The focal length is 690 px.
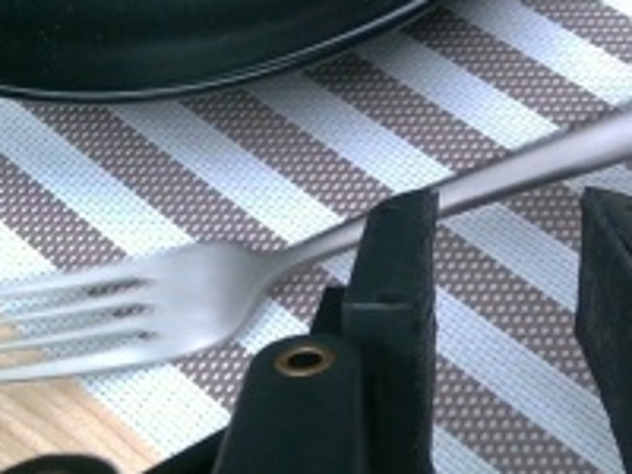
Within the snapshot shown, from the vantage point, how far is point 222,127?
16.5 cm

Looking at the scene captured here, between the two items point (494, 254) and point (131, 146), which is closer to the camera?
point (494, 254)

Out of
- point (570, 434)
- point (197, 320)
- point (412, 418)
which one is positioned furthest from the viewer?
point (197, 320)

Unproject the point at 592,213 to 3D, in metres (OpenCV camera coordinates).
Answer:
(0.038, -0.003, 0.091)

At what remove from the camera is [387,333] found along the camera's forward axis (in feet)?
0.24

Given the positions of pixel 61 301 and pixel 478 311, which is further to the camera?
pixel 61 301

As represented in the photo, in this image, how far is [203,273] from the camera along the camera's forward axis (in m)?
0.16

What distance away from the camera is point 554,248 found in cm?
14.0

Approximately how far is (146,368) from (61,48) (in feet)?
0.23

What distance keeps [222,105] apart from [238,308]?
4.9cm

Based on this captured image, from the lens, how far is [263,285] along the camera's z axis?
0.498 ft

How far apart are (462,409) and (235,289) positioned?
0.05 metres

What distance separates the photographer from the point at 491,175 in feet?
0.48

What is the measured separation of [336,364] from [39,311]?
0.11 meters

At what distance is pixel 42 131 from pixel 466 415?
11.8 cm

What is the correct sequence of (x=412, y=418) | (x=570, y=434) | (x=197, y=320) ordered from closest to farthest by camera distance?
(x=412, y=418)
(x=570, y=434)
(x=197, y=320)

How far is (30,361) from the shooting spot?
0.16 metres

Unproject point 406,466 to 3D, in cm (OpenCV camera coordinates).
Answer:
(1.0, 2.5, 7.7)

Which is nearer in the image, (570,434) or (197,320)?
(570,434)

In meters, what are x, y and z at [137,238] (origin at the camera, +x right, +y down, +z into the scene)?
(-0.038, 0.000, 0.162)

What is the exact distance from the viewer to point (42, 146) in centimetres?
17.4

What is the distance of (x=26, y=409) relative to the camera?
0.512 ft
